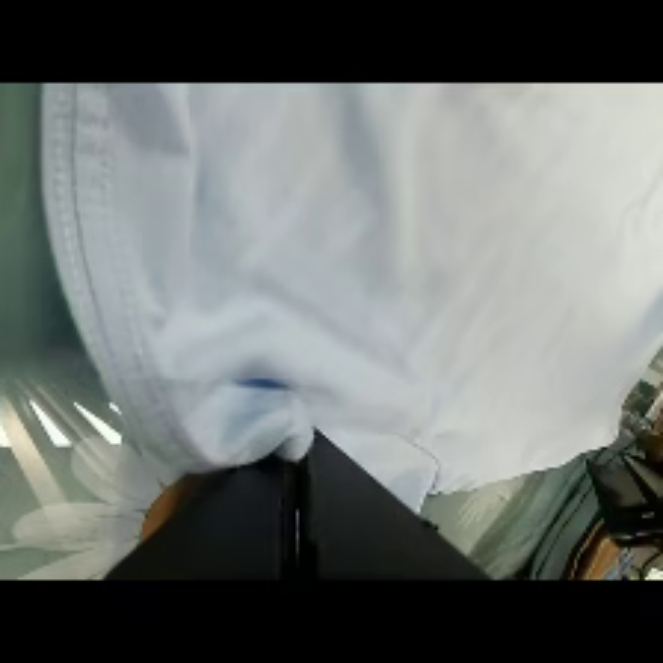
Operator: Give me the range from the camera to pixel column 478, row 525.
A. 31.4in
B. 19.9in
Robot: B
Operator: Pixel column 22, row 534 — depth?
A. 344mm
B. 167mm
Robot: B
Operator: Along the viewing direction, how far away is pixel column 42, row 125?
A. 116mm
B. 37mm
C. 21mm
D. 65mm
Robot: A
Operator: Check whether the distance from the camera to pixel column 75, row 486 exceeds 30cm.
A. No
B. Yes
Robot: A
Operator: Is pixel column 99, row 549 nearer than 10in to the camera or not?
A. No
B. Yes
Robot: B
